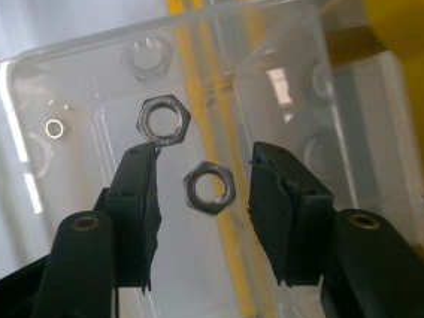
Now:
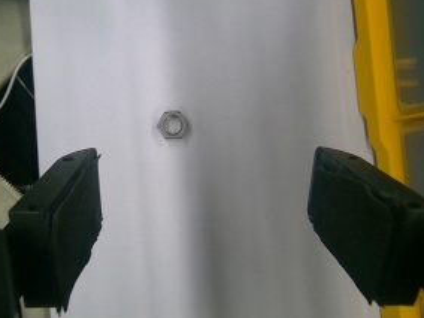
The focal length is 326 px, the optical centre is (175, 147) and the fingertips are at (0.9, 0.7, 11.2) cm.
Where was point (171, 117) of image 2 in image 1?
[52, 123]
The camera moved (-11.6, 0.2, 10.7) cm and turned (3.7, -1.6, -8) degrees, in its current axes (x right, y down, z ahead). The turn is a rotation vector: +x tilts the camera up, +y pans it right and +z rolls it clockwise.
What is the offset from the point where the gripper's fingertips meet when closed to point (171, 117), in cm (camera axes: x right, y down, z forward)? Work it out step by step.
In image 1: (52, 123)
Lens distortion: small
Corrected for the turn = (52, 123) rotated by (-3.7, 1.6, 8) degrees = (66, 128)
Disparity in x = 66 - 171 = -105 px
Pixels from centre = 66 - 175 = -109 px
Depth = (focal length × move right - pixels from centre × move ahead) / disparity = (326 × (-11.6) - (-109) × 10.7) / (-105) = (-3781.6 - (-1166.3)) / (-105) = -2615.3 / (-105) = 24.9 cm
Right of the camera = (x - centre x) × depth / focal length = (171 - 175) × 24.9 / 326 = -0.3 cm
Down from the camera = (y - centre y) × depth / focal length = (117 - 147) × 24.9 / 326 = -2.3 cm
Offset = (right, down, depth) - fingertips = (-0.3, -2.3, 24.9) - (0.9, 0.7, 11.2) = (-1.2, -3.0, 13.7) cm
Between the fingers? no
